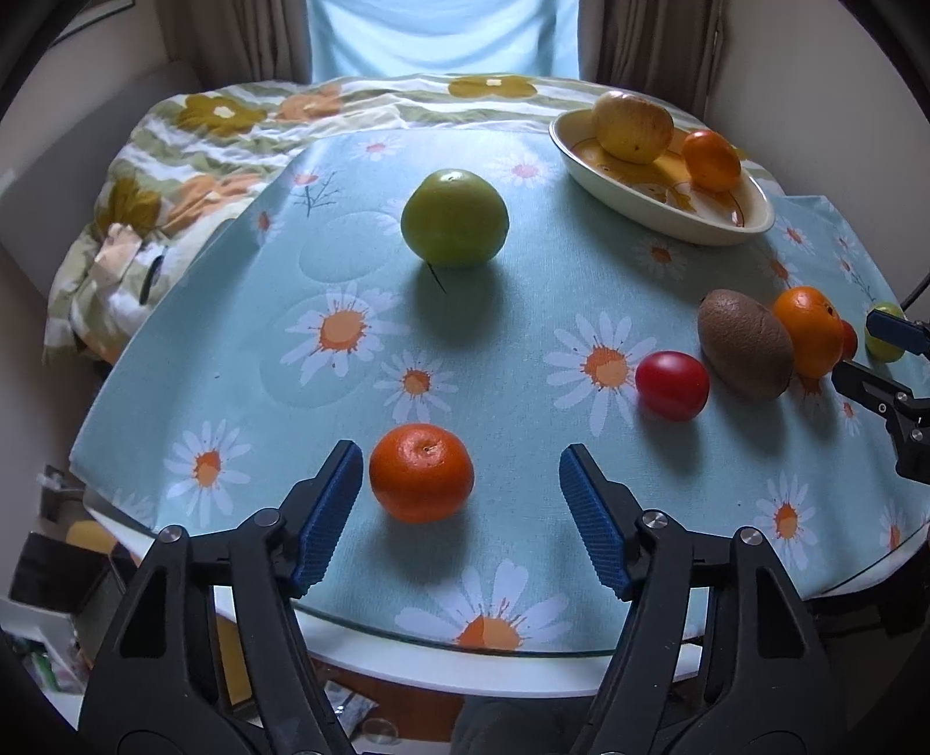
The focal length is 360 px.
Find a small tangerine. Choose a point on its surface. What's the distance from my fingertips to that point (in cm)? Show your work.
Where the fingertips would meet: pixel (462, 447), depth ≈ 13.1 cm
Small tangerine: pixel (422, 472), depth ≈ 10.9 cm
Forward = object depth - fingertip depth = 10.9 - 13.1 = -2.2 cm
Right of the fingertips ≈ -1.3 cm
Down from the fingertips ≈ 0.3 cm
Total distance = sqrt(forward^2 + right^2 + down^2) = sqrt((-2.2)^2 + (-1.3)^2 + 0.3^2) = 2.6 cm
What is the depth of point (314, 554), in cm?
7.1
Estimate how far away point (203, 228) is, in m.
0.521
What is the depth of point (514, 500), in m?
0.130
